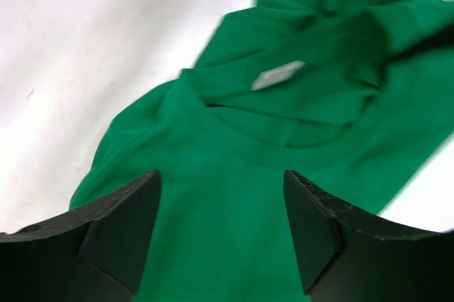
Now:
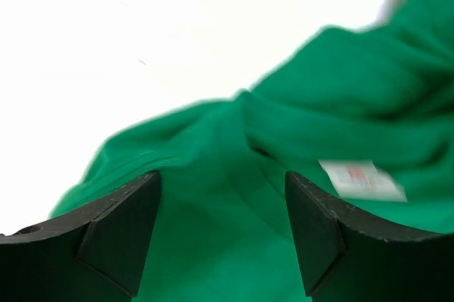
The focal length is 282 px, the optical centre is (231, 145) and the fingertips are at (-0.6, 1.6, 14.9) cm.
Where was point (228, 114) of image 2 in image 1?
[182, 87]
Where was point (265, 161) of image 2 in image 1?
[218, 110]
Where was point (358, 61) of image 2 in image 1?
[250, 26]
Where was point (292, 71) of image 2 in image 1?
[213, 47]
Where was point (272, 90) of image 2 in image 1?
[206, 62]
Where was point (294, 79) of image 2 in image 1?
[216, 51]
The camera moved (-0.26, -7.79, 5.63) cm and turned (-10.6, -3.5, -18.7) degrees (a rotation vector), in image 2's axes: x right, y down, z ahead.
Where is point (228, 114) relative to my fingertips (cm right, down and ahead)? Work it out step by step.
In image 1: (182, 87)
Lens distortion: small
Corrected for the turn = (182, 87) rotated by (10.6, 3.5, 18.7) degrees = (228, 20)
Disparity in y = 20 − 114 = -94 px
Pixels from centre = 20 − 145 = -125 px
Depth = (focal length × move down − pixels from centre × move ahead) / disparity = (282 × (-7.79) − (-125) × 5.63) / (-94) = (-2196.78 − (-703.75)) / (-94) = -1493.03 / (-94) = 15.9 cm
Right of the camera = (x − centre x) × depth / focal length = (228 − 231) × 15.9 / 282 = -0.2 cm
Down from the camera = (y − centre y) × depth / focal length = (114 − 145) × 15.9 / 282 = -1.7 cm
From the fingertips = (right, down, depth) − fingertips = (-0.2, -1.7, 15.9) − (-0.6, 1.6, 14.9) = (0.4, -3.3, 1.0) cm
Between the fingers? no
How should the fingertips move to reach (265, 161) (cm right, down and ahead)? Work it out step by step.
In image 1: (218, 110)
Lens distortion: small
Corrected for the turn = (218, 110) rotated by (10.6, 3.5, 18.7) degrees = (256, 56)
Disparity in y = 56 − 161 = -105 px
Pixels from centre = 56 − 145 = -89 px
Depth = (focal length × move down − pixels from centre × move ahead) / disparity = (282 × (-7.79) − (-89) × 5.63) / (-105) = (-2196.78 − (-501.07)) / (-105) = -1695.71 / (-105) = 16.1 cm
Right of the camera = (x − centre x) × depth / focal length = (265 − 231) × 16.1 / 282 = 1.9 cm
Down from the camera = (y − centre y) × depth / focal length = (161 − 145) × 16.1 / 282 = 0.9 cm
From the fingertips = (right, down, depth) − fingertips = (1.9, 0.9, 16.1) − (-0.6, 1.6, 14.9) = (2.5, -0.7, 1.2) cm
Between the fingers? maybe
